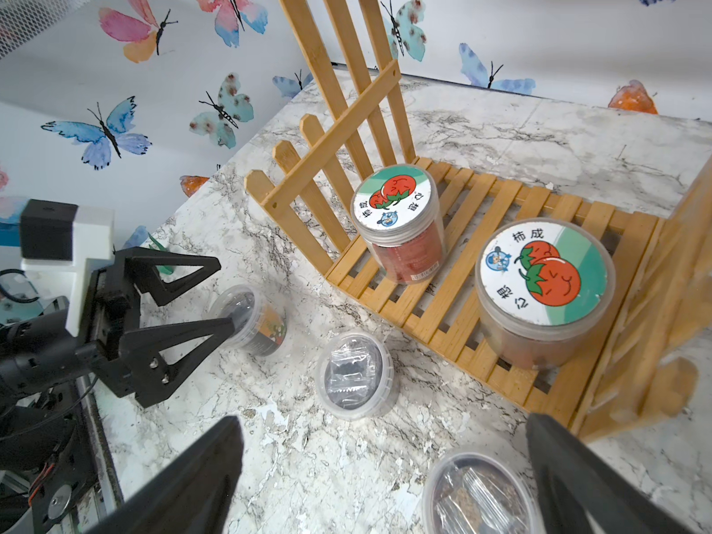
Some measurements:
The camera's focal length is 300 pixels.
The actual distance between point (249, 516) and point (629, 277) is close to 0.406 m.
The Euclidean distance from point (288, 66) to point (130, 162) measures 0.389 m.
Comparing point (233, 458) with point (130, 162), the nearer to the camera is point (233, 458).
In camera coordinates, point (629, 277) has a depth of 0.248 m.
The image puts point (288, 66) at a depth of 0.715 m.
